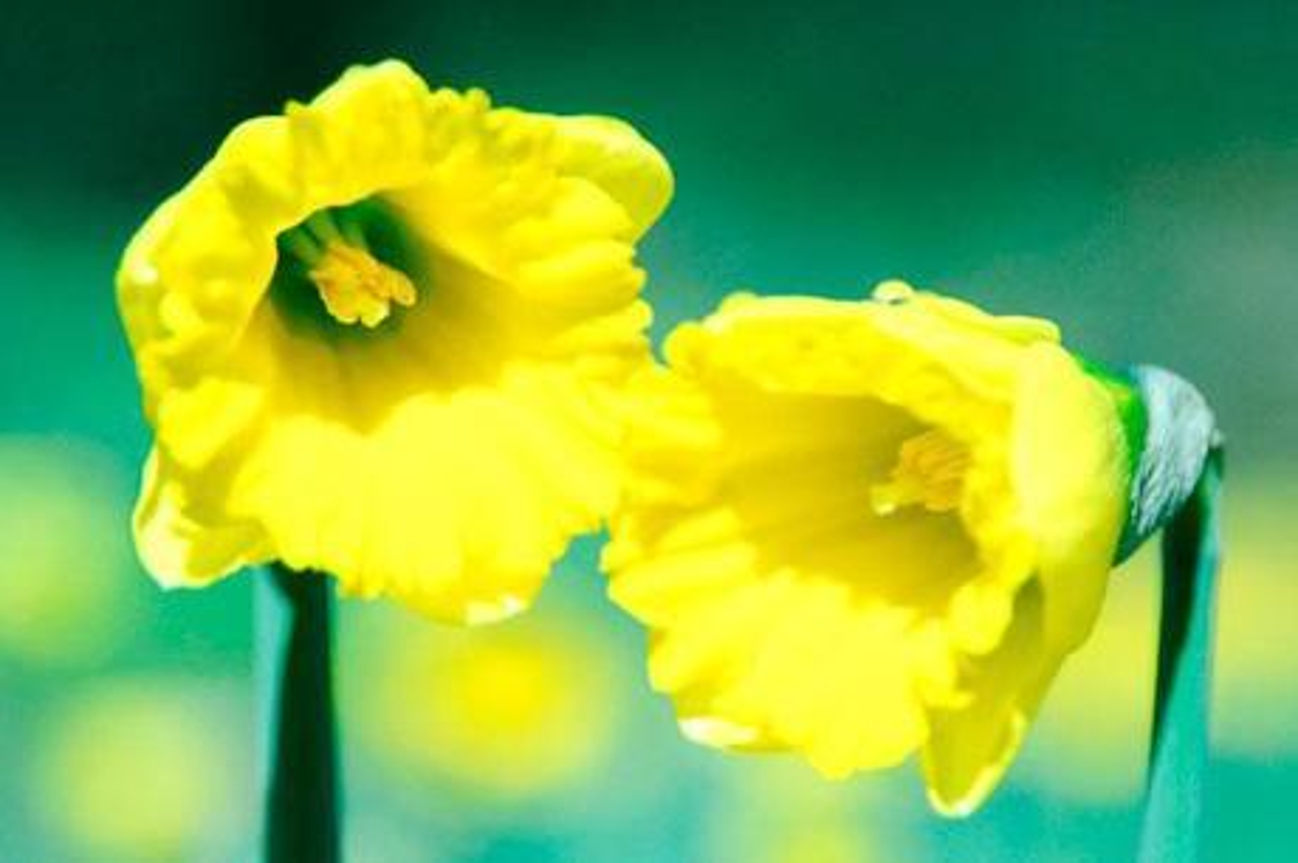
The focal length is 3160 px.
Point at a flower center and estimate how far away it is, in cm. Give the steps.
Position in the image: (348, 269)
Edge pixels: (303, 224), (390, 314)
Apparent size = sqrt((390 - 303)^2 + (314 - 224)^2) = 125 px
True size ≈ 1.1 cm
Distance from the camera = focal length * true size / apparent size = 3160 * 1.1 / 125 = 27.8 cm
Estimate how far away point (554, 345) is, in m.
0.258
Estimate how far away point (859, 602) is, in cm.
25.5
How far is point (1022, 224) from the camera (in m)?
0.388
